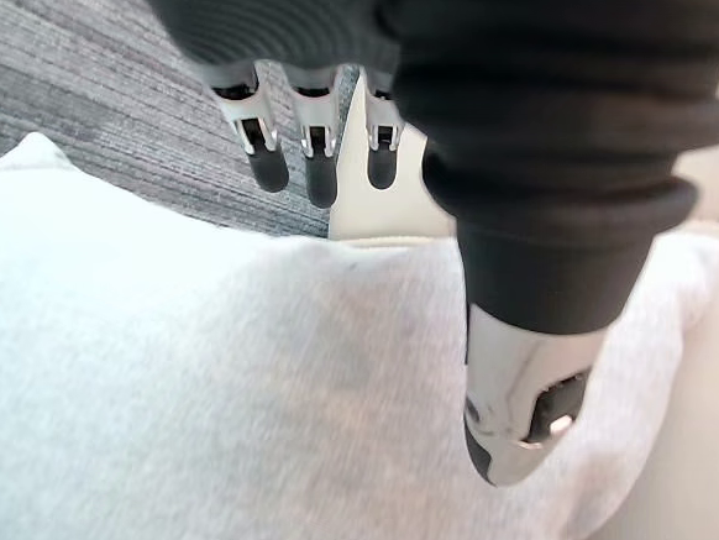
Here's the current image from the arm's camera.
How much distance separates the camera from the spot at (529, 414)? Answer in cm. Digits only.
6.8

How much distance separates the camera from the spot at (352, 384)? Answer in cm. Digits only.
14.6

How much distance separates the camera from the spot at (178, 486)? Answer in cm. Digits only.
13.2

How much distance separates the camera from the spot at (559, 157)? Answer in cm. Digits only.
4.6

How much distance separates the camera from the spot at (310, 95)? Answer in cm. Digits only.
13.7

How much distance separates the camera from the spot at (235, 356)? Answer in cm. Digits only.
15.4

